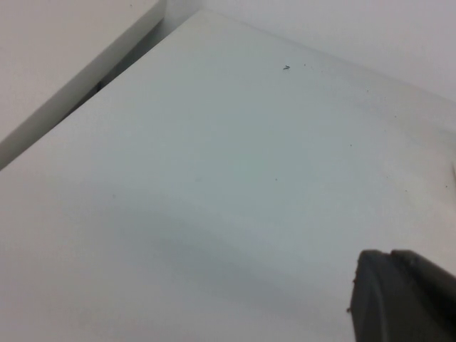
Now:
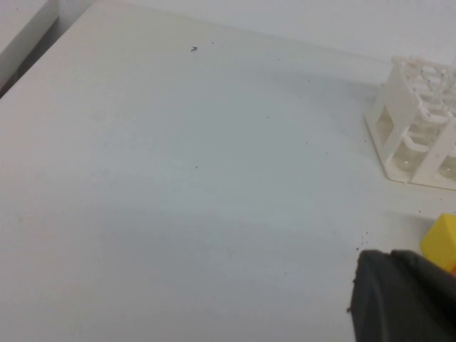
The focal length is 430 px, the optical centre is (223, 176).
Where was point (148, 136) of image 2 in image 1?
[233, 143]
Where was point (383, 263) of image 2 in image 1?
on the gripper
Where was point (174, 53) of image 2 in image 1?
[267, 70]
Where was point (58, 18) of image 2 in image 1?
[162, 19]
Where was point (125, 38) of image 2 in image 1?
[223, 48]
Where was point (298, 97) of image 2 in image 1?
[384, 132]
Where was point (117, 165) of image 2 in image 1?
[201, 165]
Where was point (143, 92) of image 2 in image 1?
[233, 102]
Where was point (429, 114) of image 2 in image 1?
out of view
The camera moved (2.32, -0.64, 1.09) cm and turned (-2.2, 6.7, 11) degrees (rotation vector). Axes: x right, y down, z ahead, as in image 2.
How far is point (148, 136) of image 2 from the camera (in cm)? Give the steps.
Match in image 1: (233, 143)
Lens distortion: small
Without the rotation = (233, 143) rotated by (2.2, -6.7, -11) degrees = (175, 130)
Parallax in x = 175 − 148 = 27 px
Pixels from centre = 175 − 223 = -48 px
Depth = (focal length × move right − pixels from centre × move ahead) ÷ parallax = (430 × 2.32 − (-48) × 1.09) ÷ 27 = (997.6 − (-52.32)) ÷ 27 = 1049.92 ÷ 27 = 38.9 cm
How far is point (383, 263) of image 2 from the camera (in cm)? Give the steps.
Match in image 1: it moves with the camera, so can't triangulate
Depth by eye ≈ 10.2 cm
